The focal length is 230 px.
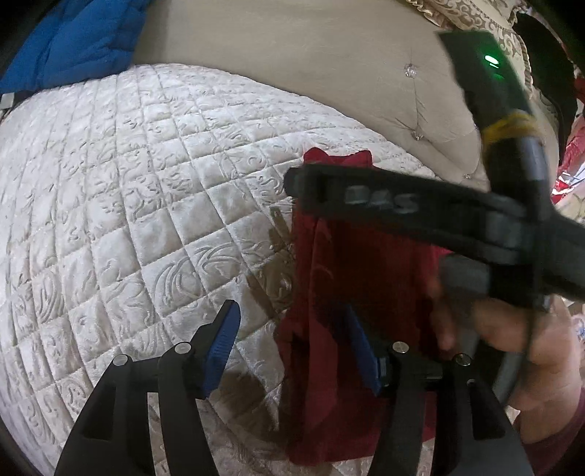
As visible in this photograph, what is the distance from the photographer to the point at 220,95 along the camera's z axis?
220mm

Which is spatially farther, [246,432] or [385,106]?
[385,106]

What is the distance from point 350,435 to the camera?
0.09 meters

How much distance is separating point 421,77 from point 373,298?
0.34 meters

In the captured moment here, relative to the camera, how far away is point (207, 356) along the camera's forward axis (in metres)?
0.07

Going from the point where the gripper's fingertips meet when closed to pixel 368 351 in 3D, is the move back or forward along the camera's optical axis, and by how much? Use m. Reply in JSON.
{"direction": "back", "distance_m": 0.056}

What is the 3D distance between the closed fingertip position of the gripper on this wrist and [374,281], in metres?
0.06

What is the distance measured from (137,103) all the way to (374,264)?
11.27 inches

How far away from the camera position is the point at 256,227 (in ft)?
0.51

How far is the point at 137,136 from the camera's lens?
0.495ft

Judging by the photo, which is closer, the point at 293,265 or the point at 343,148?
the point at 293,265

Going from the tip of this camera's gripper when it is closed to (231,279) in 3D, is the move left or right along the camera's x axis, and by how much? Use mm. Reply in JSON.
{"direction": "left", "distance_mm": 37}

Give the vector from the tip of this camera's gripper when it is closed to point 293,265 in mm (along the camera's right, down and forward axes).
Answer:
(1, -21, 22)

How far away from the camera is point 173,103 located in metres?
0.18

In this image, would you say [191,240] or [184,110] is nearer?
[191,240]

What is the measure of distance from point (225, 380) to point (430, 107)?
0.43 meters

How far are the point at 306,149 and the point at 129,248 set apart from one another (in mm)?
183

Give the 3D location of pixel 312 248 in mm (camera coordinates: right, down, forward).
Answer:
(12, 2, 133)

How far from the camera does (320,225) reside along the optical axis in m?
0.14

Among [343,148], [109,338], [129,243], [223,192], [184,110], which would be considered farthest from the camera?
[343,148]

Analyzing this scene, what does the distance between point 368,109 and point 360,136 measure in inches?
2.75

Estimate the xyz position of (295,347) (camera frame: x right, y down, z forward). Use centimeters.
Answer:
(0.2, 5.9, 12.1)

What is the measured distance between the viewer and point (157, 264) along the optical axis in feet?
0.39

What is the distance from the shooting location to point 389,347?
7.2cm

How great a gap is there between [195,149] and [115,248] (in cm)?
10.6

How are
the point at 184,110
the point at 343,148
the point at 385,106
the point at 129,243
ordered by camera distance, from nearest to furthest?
the point at 129,243 < the point at 184,110 < the point at 343,148 < the point at 385,106

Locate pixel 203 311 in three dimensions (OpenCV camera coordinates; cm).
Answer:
(-5.1, 3.7, 11.7)
